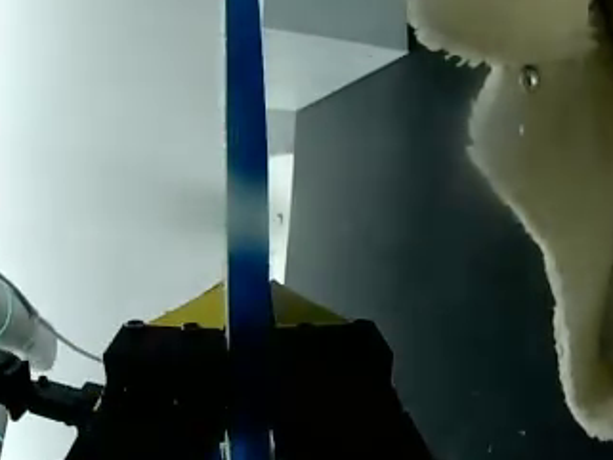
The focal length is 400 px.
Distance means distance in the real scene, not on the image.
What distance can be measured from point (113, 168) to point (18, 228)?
474 millimetres

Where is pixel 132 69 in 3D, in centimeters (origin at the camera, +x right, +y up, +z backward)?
(-65.0, 58.7, -132.2)

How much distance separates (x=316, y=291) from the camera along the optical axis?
57.6 centimetres

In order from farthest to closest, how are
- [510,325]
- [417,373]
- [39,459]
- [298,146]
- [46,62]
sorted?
1. [39,459]
2. [46,62]
3. [298,146]
4. [417,373]
5. [510,325]

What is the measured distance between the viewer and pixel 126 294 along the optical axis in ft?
4.719

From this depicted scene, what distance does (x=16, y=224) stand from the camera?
127.6 centimetres

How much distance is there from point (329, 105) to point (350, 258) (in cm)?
21.5

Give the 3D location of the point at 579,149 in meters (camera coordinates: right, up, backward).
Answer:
(0.100, 0.022, -0.120)

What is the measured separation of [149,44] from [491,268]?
1.478m

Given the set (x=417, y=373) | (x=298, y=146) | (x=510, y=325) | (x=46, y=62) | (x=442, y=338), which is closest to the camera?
(x=510, y=325)

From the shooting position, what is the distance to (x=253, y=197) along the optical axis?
80 millimetres

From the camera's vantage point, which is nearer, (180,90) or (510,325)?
(510,325)

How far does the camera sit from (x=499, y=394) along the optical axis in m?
0.230

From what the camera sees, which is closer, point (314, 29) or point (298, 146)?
point (314, 29)

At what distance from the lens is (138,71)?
1.329m

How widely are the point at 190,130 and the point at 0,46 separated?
89.0cm

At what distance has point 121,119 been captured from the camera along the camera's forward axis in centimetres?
133.8

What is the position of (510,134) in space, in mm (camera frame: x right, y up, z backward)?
(70, 28, -122)

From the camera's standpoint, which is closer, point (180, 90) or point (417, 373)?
point (417, 373)

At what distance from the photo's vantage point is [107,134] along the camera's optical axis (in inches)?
52.44

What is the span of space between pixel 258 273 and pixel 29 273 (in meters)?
1.640

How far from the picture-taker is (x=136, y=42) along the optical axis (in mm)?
1308

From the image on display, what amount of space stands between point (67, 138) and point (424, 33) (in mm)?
1524
